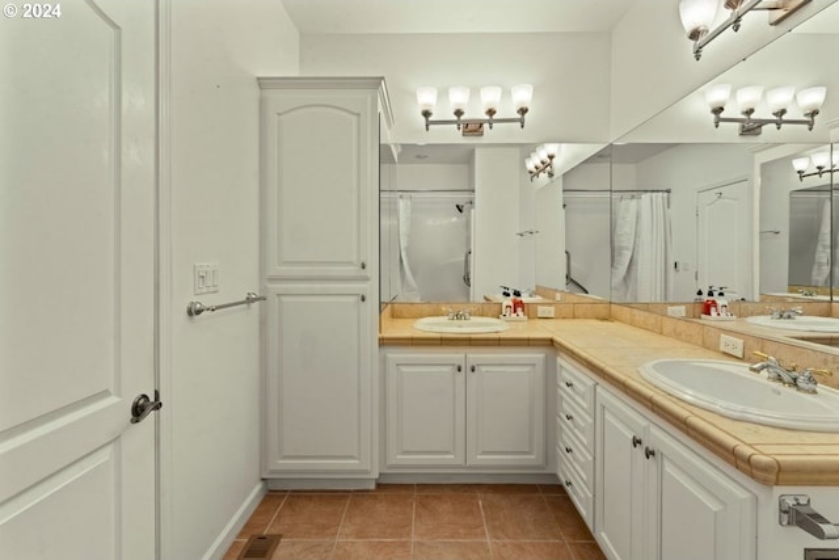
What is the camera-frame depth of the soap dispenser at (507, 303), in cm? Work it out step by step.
Edge pixels: (506, 286), (506, 317)
Physical size across the line of sight ≈ 20.2 cm
Apparent size = 317 − 286 = 31 px
Focal length ≈ 400 px
Depth = focal length × physical size ÷ apparent size = 400 × 20.2 ÷ 31 = 260.6 cm
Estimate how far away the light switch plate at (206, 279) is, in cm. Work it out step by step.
Edge pixels: (205, 263), (205, 294)
Physical size across the line of sight ≈ 11.9 cm
Apparent size = 294 − 263 = 31 px
Depth = focal length × physical size ÷ apparent size = 400 × 11.9 ÷ 31 = 153.5 cm
